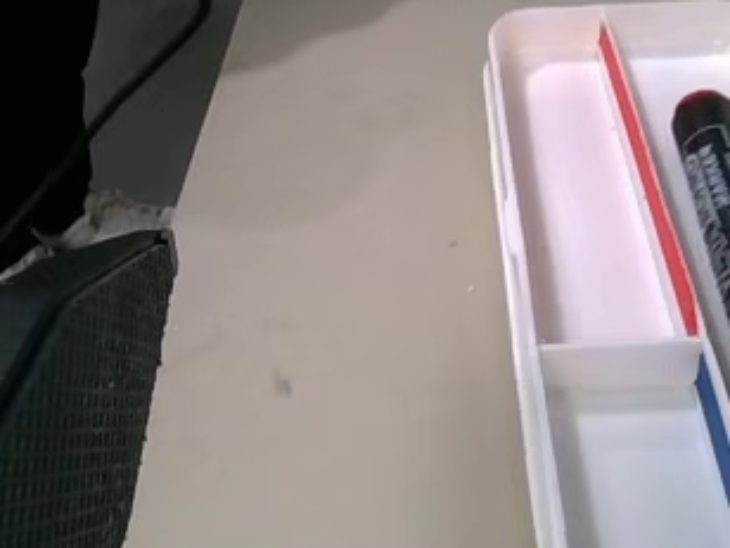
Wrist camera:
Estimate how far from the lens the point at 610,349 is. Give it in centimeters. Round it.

The camera is 20 cm from the point at 610,349.

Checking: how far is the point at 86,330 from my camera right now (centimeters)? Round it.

8 cm from the camera.

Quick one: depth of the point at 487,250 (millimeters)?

Approximately 248 mm.

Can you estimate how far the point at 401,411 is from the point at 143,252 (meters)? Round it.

They're about 0.13 m apart.

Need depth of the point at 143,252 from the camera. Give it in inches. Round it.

Depth: 4 in.

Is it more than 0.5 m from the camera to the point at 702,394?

No

